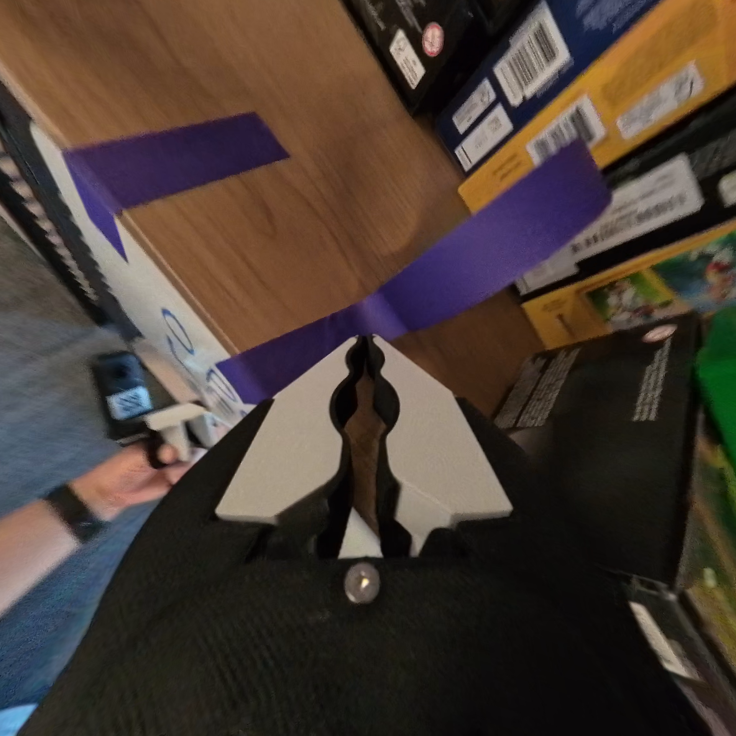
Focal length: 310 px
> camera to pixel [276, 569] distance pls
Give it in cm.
5 centimetres
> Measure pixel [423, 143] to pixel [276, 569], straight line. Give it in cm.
25 centimetres
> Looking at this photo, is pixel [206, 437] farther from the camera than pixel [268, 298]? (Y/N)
Y
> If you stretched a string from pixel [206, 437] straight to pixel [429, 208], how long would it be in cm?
33 centimetres
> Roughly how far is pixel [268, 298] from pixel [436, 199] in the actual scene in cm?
14 centimetres
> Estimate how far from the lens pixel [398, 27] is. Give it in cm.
19 centimetres
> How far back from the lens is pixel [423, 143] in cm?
21 centimetres
